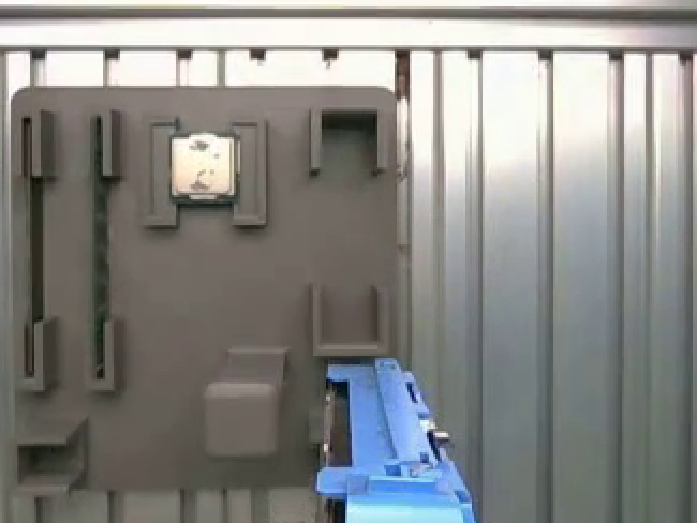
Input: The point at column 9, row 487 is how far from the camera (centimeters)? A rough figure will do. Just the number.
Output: 47
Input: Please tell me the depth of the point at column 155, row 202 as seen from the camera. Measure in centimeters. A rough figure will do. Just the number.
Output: 44
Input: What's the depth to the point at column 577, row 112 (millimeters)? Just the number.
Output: 470
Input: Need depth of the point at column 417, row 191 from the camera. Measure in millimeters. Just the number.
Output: 469
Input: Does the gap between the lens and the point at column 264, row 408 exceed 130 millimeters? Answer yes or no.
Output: Yes.
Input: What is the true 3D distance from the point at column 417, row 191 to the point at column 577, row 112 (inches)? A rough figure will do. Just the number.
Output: 4
